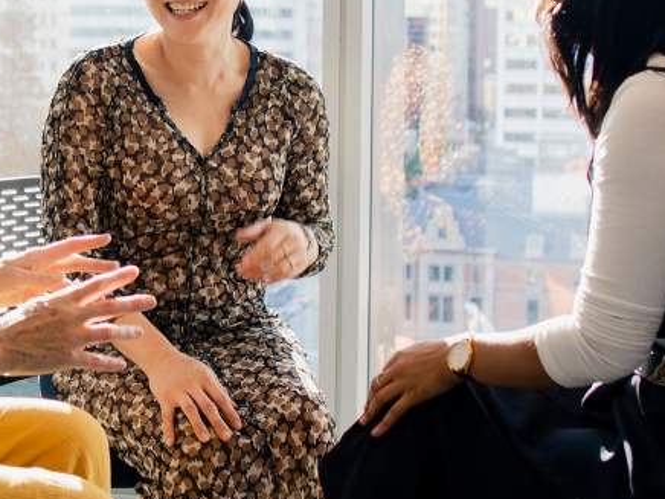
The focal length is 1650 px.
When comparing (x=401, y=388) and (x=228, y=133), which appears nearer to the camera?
(x=401, y=388)

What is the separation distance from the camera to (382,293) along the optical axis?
380 cm

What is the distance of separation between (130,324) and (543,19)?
86 cm

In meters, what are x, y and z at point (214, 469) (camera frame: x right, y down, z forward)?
(-0.17, 0.32, 2.45)

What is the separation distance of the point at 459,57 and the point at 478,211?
342 millimetres

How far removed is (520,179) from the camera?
375cm

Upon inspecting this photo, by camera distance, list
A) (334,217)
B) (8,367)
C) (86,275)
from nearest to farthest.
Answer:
(8,367)
(86,275)
(334,217)

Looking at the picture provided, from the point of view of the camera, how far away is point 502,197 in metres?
3.76

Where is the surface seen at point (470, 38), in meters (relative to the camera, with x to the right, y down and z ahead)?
(0.30, -0.46, 3.75)

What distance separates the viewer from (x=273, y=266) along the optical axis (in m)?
2.70

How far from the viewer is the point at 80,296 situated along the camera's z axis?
1.76 meters

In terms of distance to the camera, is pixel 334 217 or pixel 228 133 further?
pixel 334 217

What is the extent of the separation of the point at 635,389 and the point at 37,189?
1.51 m

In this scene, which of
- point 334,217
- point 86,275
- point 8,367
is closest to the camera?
point 8,367

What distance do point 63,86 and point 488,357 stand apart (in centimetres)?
105

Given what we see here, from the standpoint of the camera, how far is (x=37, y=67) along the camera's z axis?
383 centimetres

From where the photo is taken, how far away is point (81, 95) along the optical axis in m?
2.71

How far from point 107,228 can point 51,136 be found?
0.59ft

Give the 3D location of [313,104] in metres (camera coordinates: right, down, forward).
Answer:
(-0.03, -0.25, 2.86)

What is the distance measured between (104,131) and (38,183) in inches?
16.2

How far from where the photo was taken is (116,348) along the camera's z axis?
2588 mm

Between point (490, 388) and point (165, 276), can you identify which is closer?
point (490, 388)

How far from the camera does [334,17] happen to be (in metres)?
3.69
